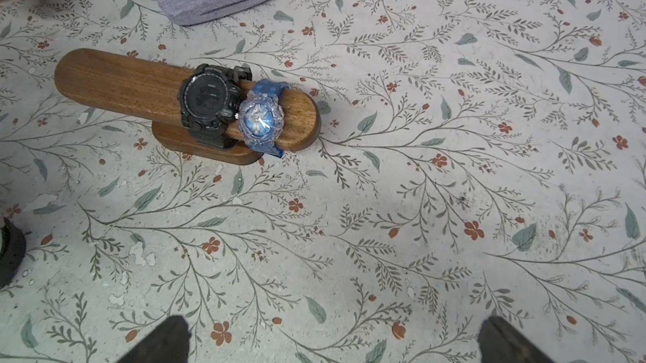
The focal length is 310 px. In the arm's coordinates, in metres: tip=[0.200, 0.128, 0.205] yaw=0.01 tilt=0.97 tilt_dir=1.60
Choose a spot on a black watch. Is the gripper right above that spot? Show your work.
Black watch: at (208, 99)
Spot straight below the gripper: (345, 342)
Gap right in the picture ~ -0.114 m
Gap up in the picture ~ 0.167 m
Picture right, in the arm's axes = (cos(yaw), sin(yaw)) = (cos(0.01), sin(0.01)) = (1.000, 0.010)
Picture up, in the arm's axes = (-sin(yaw), cos(yaw)) = (-0.010, 1.000)
Move = gap right * picture right + gap up * picture up = -0.114 * (1.000, 0.010) + 0.167 * (-0.010, 1.000) = (-0.116, 0.166) m
Goal = tip + move = (0.200, 0.128) + (-0.116, 0.166) = (0.084, 0.294) m
Length of the move = sqrt((-0.116)**2 + 0.166**2) = 0.203 m
Lined up (within 0.02 m)? 0.203 >= 0.02, so no
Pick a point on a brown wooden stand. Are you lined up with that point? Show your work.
Brown wooden stand: at (121, 80)
Spot straight below the gripper: (345, 342)
Gap right in the picture ~ -0.205 m
Gap up in the picture ~ 0.197 m
Picture right, in the arm's axes = (cos(yaw), sin(yaw)) = (cos(0.01), sin(0.01)) = (1.000, 0.010)
Picture up, in the arm's axes = (-sin(yaw), cos(yaw)) = (-0.010, 1.000)
Move = gap right * picture right + gap up * picture up = -0.205 * (1.000, 0.010) + 0.197 * (-0.010, 1.000) = (-0.207, 0.195) m
Goal = tip + move = (0.200, 0.128) + (-0.207, 0.195) = (-0.007, 0.323) m
Length of the move = sqrt((-0.207)**2 + 0.195**2) = 0.284 m
Lined up (within 0.02 m)? 0.284 >= 0.02, so no
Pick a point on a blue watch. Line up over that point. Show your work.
Blue watch: at (261, 117)
Spot straight below the gripper: (345, 342)
Gap right in the picture ~ -0.067 m
Gap up in the picture ~ 0.148 m
Picture right, in the arm's axes = (cos(yaw), sin(yaw)) = (cos(0.01), sin(0.01)) = (1.000, 0.010)
Picture up, in the arm's axes = (-sin(yaw), cos(yaw)) = (-0.010, 1.000)
Move = gap right * picture right + gap up * picture up = -0.067 * (1.000, 0.010) + 0.148 * (-0.010, 1.000) = (-0.068, 0.147) m
Goal = tip + move = (0.200, 0.128) + (-0.068, 0.147) = (0.132, 0.275) m
Length of the move = sqrt((-0.068)**2 + 0.147**2) = 0.162 m
Lined up before moving (within 0.02 m)? 0.162 >= 0.02, so no
